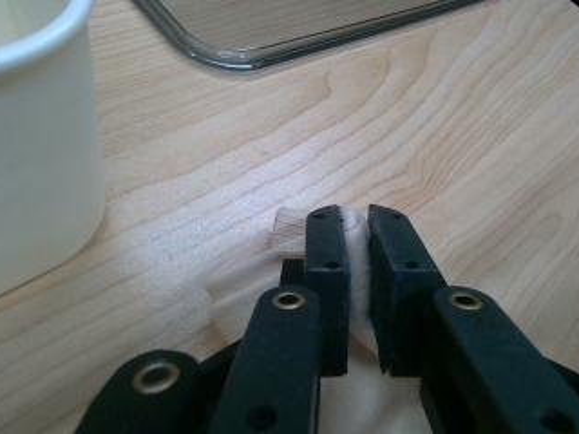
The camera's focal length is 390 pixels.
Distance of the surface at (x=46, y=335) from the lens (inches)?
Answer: 4.4 in
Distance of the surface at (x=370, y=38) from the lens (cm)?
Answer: 23.1 cm
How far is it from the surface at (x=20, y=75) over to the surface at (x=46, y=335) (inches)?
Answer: 3.0 in
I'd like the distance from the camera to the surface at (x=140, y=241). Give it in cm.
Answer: 13.2 cm
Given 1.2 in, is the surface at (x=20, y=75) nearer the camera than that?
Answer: nope
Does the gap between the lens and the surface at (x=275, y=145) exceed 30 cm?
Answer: nope
